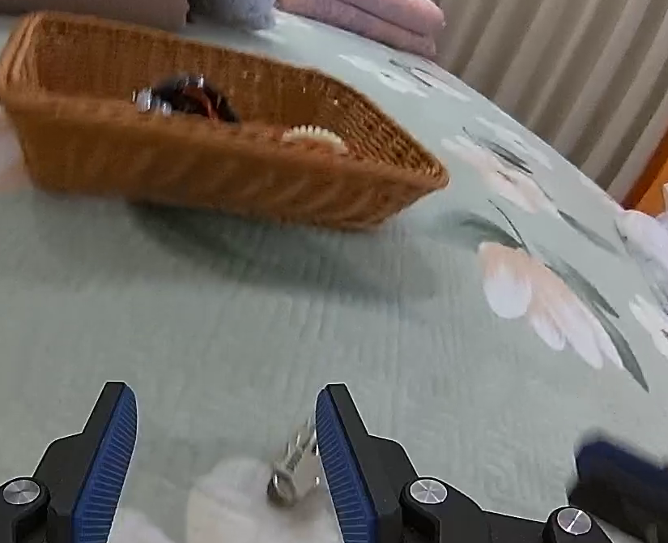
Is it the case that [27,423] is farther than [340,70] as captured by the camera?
No

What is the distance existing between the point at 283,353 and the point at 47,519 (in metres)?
0.167

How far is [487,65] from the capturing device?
198.2cm

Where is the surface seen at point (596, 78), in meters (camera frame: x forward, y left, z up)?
(1.603, -1.024, 0.699)

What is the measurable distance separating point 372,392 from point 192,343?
0.291 feet

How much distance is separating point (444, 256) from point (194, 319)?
0.748ft

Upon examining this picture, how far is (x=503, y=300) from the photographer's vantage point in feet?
1.239

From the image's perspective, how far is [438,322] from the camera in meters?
0.312

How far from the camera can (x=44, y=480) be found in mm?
72

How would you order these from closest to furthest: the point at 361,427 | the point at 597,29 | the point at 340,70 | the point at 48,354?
the point at 361,427, the point at 48,354, the point at 340,70, the point at 597,29

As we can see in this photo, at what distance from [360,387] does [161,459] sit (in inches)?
4.13

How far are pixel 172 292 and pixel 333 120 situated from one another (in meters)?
0.260

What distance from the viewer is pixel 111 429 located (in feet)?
0.303

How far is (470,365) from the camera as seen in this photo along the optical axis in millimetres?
292

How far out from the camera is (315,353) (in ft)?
0.782

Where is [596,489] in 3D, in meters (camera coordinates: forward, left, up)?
(0.149, -0.098, -0.076)

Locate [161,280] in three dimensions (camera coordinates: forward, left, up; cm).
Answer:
(22.8, 8.2, -0.5)

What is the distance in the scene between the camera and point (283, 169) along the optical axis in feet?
0.879

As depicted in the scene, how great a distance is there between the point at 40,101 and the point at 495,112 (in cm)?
129.6

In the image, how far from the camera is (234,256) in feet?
0.881

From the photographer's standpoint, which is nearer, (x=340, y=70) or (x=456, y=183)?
(x=456, y=183)

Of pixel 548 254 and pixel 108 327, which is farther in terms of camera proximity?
pixel 548 254

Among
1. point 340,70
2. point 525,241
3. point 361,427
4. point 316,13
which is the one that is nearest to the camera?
point 361,427
